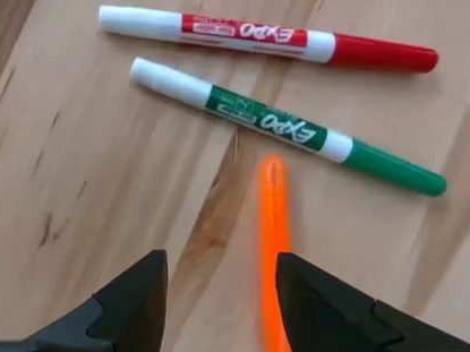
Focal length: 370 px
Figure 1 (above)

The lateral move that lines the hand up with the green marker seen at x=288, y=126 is 2.5 centimeters right.
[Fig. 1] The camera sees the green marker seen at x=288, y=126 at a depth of 14.1 centimeters.
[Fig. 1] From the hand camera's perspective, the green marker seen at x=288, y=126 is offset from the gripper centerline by 3.6 centimeters up.
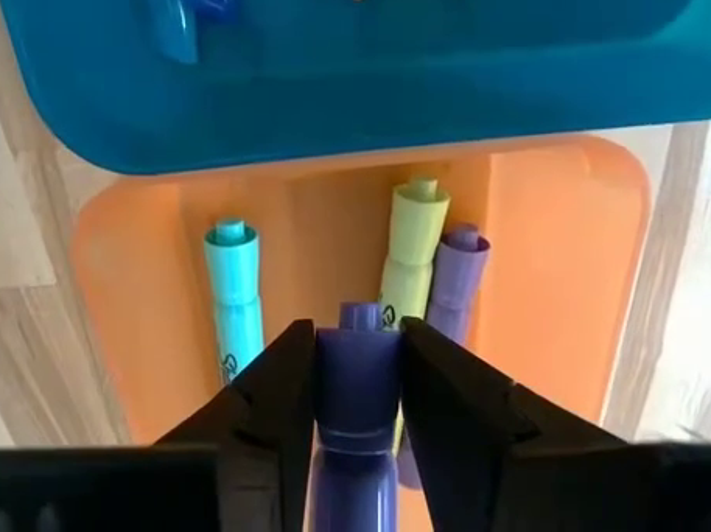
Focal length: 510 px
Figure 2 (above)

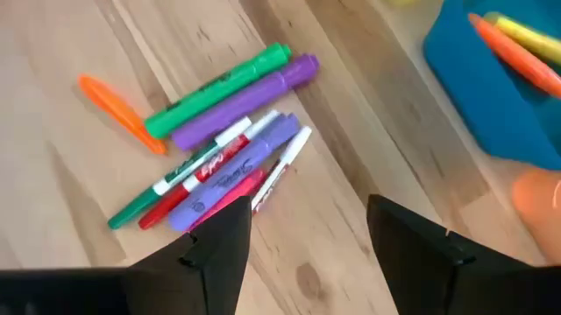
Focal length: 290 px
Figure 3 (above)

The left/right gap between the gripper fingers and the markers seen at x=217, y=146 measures 6.4 centimeters left.
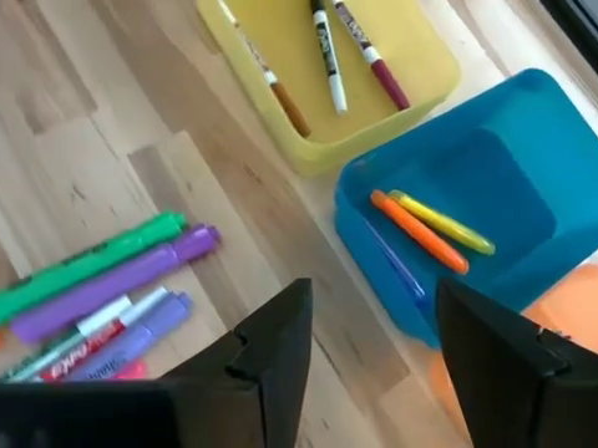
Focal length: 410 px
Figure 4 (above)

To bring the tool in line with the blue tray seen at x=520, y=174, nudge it right.
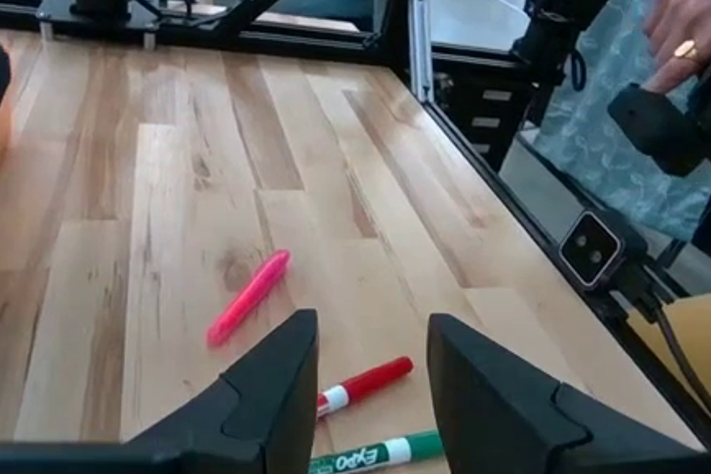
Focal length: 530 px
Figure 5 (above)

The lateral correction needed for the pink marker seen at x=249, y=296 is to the left.
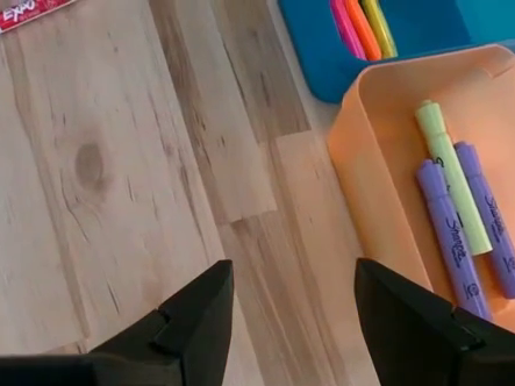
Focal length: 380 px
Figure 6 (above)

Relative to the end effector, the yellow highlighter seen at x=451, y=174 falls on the right.
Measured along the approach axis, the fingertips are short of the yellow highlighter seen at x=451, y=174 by 17.2 centimeters.
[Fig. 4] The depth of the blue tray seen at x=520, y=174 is 33.8 centimeters.
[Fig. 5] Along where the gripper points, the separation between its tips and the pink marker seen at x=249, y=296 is 19.3 centimeters.
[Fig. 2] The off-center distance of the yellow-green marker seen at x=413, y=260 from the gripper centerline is 2.3 centimeters right.
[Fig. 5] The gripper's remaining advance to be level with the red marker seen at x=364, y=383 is 14.4 centimeters.
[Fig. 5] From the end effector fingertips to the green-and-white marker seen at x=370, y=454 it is 16.0 centimeters.
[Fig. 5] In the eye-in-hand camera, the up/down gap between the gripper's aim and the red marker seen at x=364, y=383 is 10.9 centimeters down.
